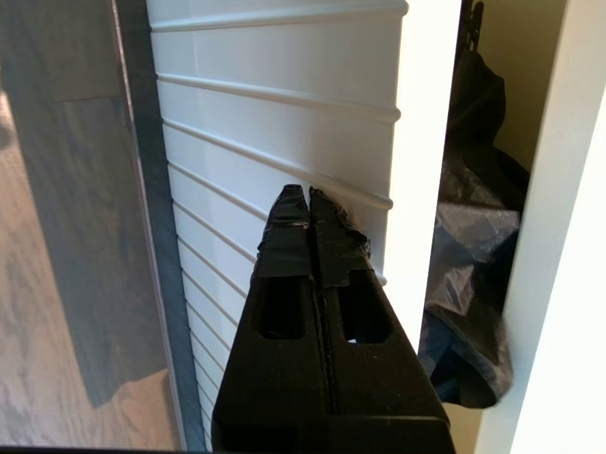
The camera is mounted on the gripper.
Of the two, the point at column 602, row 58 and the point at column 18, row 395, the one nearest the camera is the point at column 602, row 58.
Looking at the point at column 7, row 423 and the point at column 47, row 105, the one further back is the point at column 7, row 423.
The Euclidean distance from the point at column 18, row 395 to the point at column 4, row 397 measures 1.4 centimetres.
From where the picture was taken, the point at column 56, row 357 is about 48.8 centimetres away.
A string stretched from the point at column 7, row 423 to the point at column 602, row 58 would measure 61.5 centimetres.
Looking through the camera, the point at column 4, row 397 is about 46.4 centimetres away.
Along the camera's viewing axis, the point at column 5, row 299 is 43.3 centimetres out.
